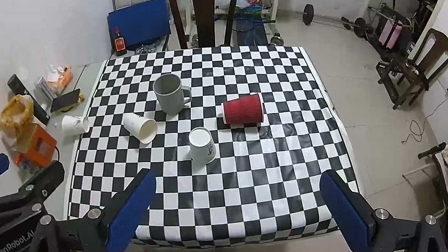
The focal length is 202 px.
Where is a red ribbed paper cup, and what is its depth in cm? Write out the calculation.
Position in the image: (243, 108)
Endpoints: (238, 98), (242, 126)
Apparent size = √((242 − 238)² + (126 − 98)²) = 28 px
Real size ≈ 8.2 cm
Distance = focal length × real size ÷ apparent size = 202 × 8.2 ÷ 28 = 59.2 cm
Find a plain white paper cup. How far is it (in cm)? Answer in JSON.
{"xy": [140, 128], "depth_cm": 49.8}
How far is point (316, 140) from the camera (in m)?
0.58
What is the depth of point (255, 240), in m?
0.45
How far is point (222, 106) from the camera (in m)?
0.57
